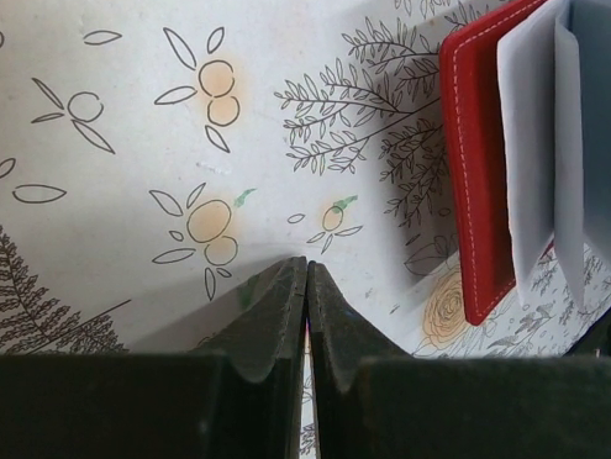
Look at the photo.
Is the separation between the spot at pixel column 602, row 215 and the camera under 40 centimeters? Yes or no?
Yes
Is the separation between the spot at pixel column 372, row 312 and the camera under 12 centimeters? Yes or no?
No
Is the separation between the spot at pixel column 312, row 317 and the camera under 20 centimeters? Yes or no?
Yes
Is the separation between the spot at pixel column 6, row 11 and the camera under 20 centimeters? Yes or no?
Yes
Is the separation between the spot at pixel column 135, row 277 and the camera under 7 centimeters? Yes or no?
No
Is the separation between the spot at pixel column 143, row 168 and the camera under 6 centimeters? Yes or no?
No
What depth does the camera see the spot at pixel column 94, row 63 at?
10.1 centimeters
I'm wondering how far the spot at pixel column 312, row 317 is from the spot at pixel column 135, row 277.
4.9 centimeters
